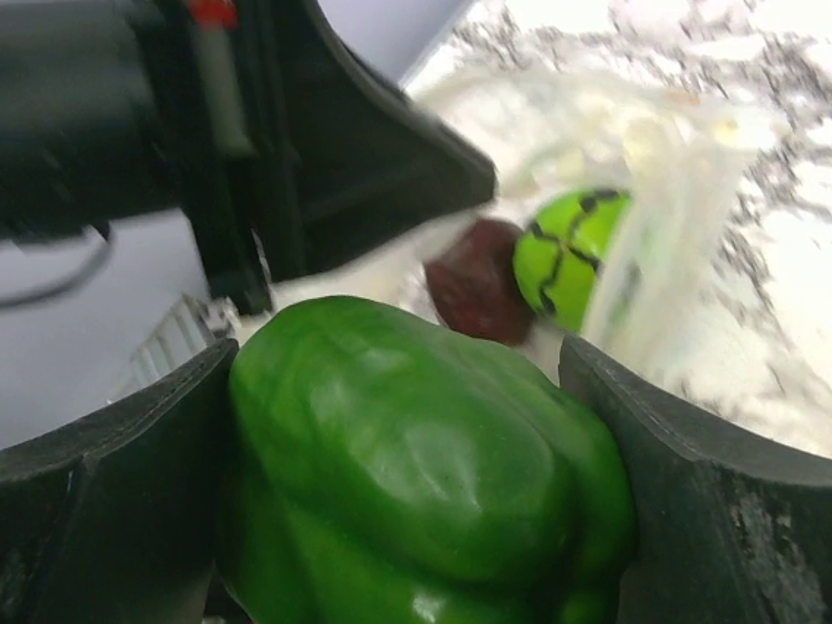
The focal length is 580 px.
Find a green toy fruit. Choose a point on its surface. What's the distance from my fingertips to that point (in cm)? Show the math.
Where the fingertips would meet: at (409, 354), depth ≈ 14.9 cm
Green toy fruit: at (561, 249), depth ≈ 28.4 cm
Ahead = object depth − fingertip depth = 28.4 − 14.9 = 13.5 cm
Right of the fingertips ≈ 7.0 cm
Down from the fingertips ≈ -3.4 cm
Distance = √(ahead² + right² + down²) = √(13.5² + 7.0² + (-3.4)²) = 15.6 cm
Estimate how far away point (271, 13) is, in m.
0.13
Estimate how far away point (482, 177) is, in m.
0.20
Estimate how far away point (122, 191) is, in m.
0.14
